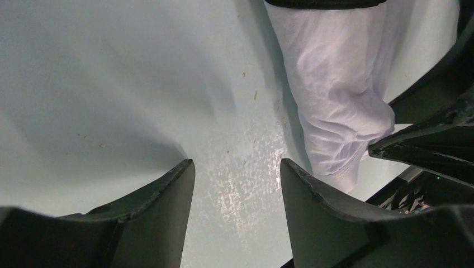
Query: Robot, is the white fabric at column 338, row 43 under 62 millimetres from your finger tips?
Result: No.
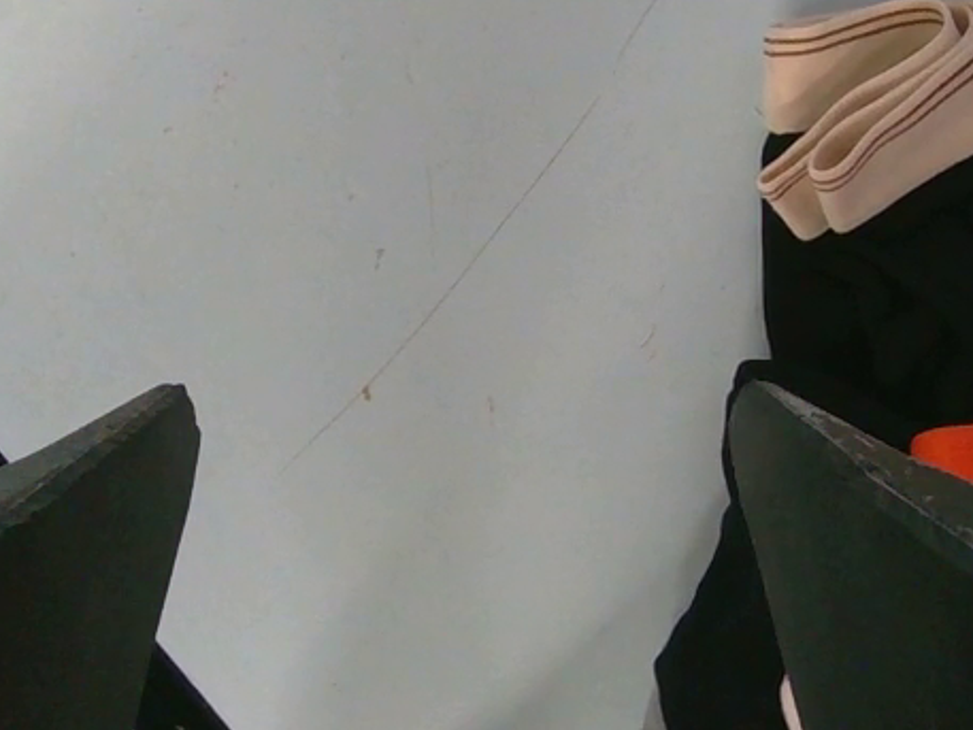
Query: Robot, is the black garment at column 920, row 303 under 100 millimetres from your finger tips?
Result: No.
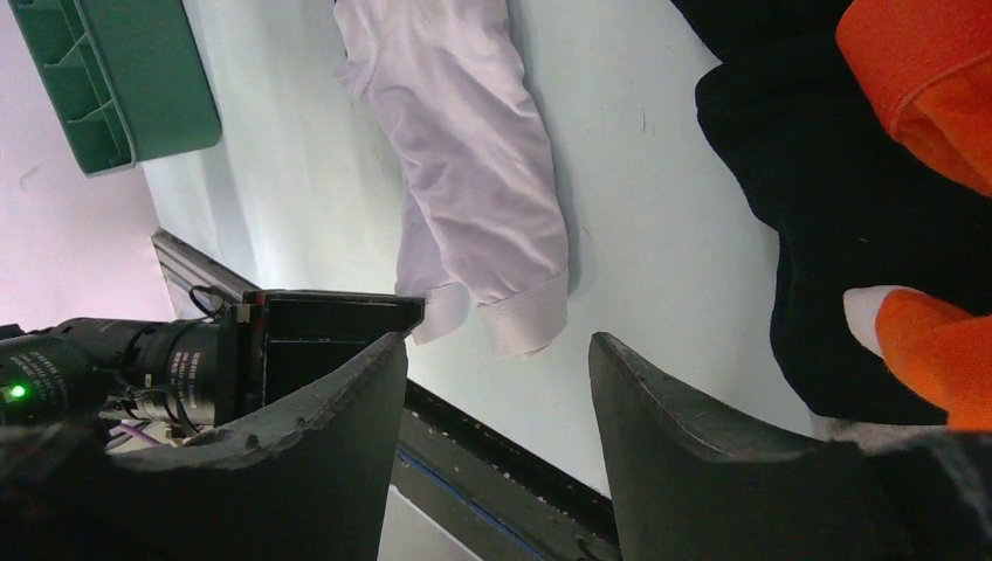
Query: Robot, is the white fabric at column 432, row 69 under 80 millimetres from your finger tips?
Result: No.
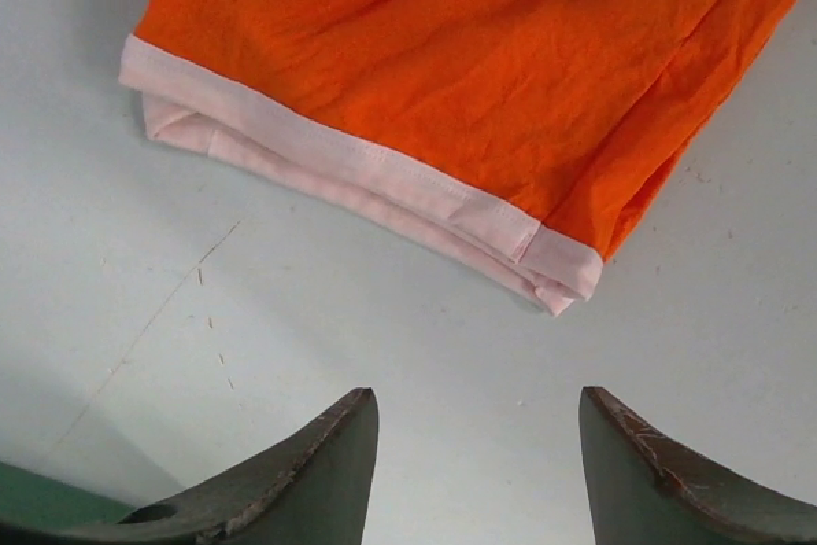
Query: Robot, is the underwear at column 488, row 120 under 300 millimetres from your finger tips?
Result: Yes.
